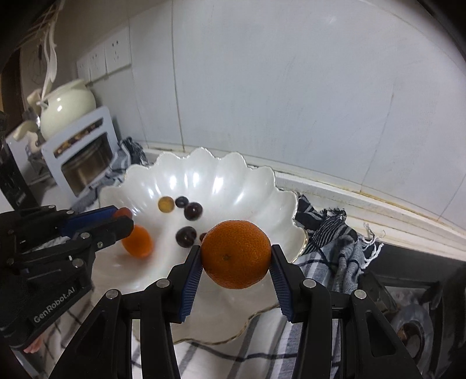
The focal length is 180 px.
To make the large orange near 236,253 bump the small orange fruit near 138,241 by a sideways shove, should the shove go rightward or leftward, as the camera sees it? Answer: leftward
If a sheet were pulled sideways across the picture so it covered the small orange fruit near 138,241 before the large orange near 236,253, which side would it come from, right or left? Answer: left
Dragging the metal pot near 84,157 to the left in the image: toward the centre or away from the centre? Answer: away from the centre
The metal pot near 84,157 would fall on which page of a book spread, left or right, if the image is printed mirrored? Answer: right
